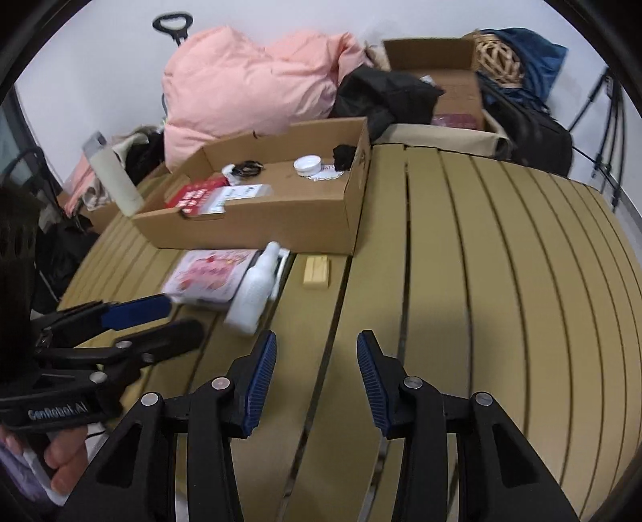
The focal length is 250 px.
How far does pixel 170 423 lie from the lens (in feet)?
0.191

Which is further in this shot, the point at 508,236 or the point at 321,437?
the point at 508,236

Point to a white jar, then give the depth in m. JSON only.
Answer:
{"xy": [307, 164], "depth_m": 0.332}

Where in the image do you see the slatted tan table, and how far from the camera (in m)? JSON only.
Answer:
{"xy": [481, 260], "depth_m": 0.205}

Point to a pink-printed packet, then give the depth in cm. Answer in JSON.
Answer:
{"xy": [210, 277], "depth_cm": 23.6}

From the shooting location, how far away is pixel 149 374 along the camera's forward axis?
0.201 metres

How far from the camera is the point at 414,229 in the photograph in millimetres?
246

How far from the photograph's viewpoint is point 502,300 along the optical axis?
17.6 centimetres

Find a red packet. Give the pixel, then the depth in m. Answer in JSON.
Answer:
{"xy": [197, 196], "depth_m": 0.321}

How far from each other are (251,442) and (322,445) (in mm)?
54

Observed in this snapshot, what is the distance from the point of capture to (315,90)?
35.3 centimetres

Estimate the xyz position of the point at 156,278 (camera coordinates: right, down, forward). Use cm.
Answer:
(-21.8, 0.8, 28.6)

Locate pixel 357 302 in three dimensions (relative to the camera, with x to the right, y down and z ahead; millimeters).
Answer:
(35, 26, 209)

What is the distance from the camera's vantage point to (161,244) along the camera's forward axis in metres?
0.310

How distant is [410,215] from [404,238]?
0.038m

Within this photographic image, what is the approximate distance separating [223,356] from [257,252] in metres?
0.113

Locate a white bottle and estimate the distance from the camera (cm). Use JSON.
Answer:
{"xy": [257, 289], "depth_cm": 21.2}

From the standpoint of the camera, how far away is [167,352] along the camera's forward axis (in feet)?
0.323

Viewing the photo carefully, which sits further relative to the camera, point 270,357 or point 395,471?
point 395,471

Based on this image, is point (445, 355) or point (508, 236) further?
point (508, 236)

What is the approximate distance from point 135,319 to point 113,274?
0.955 feet

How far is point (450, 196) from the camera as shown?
0.874ft

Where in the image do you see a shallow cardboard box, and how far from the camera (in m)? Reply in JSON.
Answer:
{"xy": [257, 224], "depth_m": 0.230}
